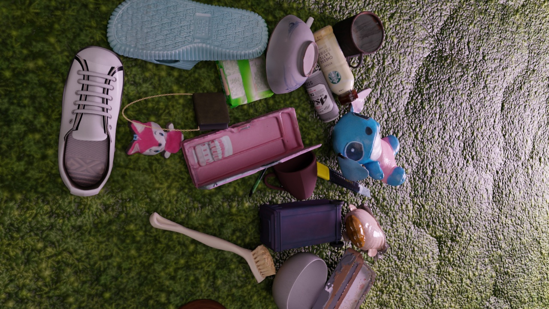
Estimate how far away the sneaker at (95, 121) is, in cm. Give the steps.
Edge pixels: (97, 46), (79, 195)
Real size across the view: about 23.7 cm
Size in the image = sqrt((97 - 79)^2 + (195 - 46)^2) = 150 px
Focal length: about 390 px
Distance = focal length * real size / size in the image = 390 * 23.7 / 150 = 61.6 cm
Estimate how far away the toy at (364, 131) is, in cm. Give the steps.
Edge pixels: (361, 91), (394, 186)
Real size across the view: about 22.1 cm
Size in the image = sqrt((394 - 361)^2 + (186 - 91)^2) = 101 px
Distance = focal length * real size / size in the image = 390 * 22.1 / 101 = 85.3 cm
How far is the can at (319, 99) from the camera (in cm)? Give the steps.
Edge pixels: (311, 74), (332, 120)
Real size across the view: about 10.6 cm
Size in the image = sqrt((332 - 311)^2 + (120 - 74)^2) = 51 px
Distance = focal length * real size / size in the image = 390 * 10.6 / 51 = 81.1 cm
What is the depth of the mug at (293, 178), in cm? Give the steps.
Edge pixels: (264, 177), (317, 177)
Real size across the view: about 10.9 cm
Size in the image = 317 - 264 = 53 px
Distance = focal length * real size / size in the image = 390 * 10.9 / 53 = 80.2 cm
